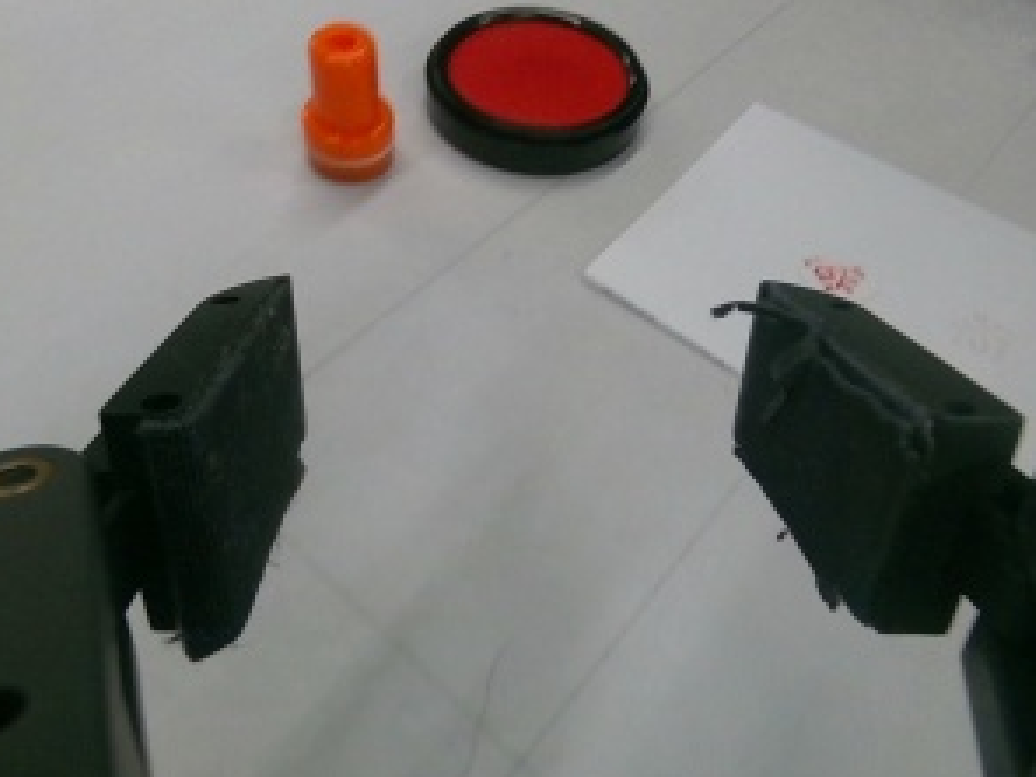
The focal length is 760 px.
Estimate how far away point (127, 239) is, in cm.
19.9
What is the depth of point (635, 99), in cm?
22.6
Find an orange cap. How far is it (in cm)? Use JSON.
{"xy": [344, 113], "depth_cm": 20.4}
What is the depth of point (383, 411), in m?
0.175
